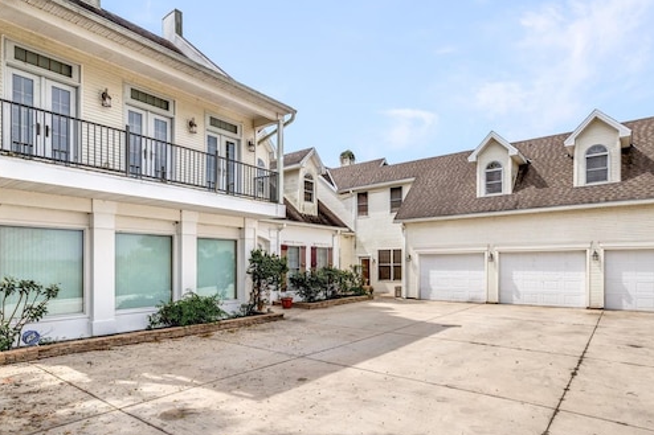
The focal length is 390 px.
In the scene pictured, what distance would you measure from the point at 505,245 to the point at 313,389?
12.4 meters

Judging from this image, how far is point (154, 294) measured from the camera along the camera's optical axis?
411 inches

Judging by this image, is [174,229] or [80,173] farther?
[174,229]

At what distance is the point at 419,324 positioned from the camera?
1093cm

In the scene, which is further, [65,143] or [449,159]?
[449,159]

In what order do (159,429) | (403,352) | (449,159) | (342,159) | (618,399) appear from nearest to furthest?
(159,429), (618,399), (403,352), (449,159), (342,159)

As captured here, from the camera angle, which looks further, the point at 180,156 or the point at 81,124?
the point at 180,156

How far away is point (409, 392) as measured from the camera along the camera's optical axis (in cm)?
550

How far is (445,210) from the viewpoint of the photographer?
672 inches

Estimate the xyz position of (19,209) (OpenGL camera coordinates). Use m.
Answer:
(-6.14, 0.17, -8.13)

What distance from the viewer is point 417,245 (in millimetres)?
17934

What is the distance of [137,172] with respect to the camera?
9.81m

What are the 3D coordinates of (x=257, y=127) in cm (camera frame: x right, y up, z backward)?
(-228, 299, -1307)

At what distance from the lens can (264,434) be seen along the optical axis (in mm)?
4210

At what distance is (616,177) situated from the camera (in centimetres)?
1373

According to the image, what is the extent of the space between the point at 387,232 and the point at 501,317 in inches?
380

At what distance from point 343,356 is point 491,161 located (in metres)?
12.2

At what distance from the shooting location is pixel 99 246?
29.9ft

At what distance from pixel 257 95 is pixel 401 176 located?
11.5 metres

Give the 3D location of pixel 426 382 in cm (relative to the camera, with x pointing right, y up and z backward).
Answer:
(150, -245, -589)

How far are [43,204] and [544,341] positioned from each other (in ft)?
36.4

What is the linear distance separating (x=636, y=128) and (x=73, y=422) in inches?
737

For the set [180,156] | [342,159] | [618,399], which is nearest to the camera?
[618,399]
